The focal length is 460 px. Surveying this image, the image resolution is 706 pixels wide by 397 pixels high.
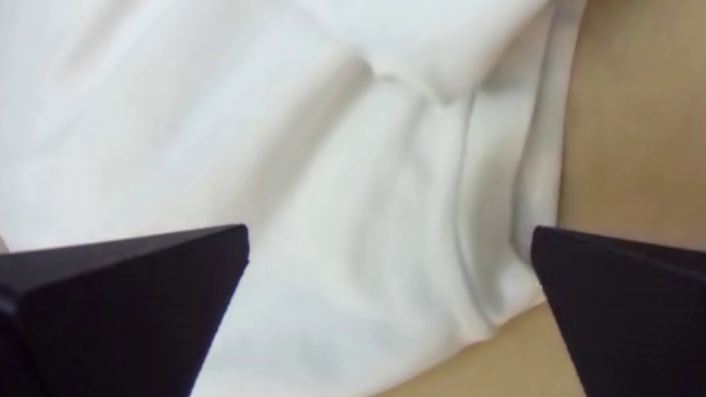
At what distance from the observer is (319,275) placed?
17.4cm

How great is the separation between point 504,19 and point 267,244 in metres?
0.128

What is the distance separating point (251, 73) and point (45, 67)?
0.185 meters

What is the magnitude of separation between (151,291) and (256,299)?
12.0 centimetres

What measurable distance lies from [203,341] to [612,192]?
13.1cm

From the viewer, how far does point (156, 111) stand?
0.690 ft

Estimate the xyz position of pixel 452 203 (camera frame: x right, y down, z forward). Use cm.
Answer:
(3.1, 0.2, 14.3)

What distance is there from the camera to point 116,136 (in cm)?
22.6

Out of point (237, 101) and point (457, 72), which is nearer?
point (457, 72)

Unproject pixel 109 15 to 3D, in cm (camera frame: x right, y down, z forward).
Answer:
(-14.0, -9.6, 21.8)

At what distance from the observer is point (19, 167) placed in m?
0.287

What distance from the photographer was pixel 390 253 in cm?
15.8

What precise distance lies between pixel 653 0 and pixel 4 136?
16.86 inches

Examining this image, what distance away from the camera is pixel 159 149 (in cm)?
21.2

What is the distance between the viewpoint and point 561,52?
0.445ft

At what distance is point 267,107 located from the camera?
0.183m

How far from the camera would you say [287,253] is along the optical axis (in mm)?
184

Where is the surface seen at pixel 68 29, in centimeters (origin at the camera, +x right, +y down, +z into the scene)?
(-18.5, -9.8, 23.7)

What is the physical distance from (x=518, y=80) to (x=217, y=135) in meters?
0.128

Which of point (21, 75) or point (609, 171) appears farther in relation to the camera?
point (21, 75)

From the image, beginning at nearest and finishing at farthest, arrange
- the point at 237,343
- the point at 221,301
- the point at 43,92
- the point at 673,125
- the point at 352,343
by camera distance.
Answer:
the point at 221,301
the point at 673,125
the point at 352,343
the point at 237,343
the point at 43,92

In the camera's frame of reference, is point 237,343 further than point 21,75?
No

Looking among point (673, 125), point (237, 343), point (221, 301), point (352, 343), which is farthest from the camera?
point (237, 343)
